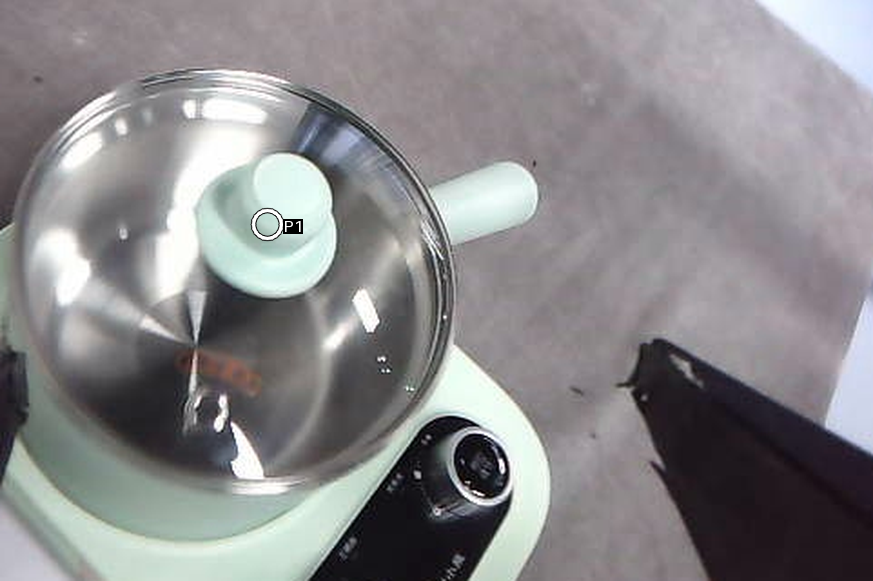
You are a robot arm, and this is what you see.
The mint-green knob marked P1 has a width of 1.7 inches.
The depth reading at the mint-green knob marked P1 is 10.1 inches.
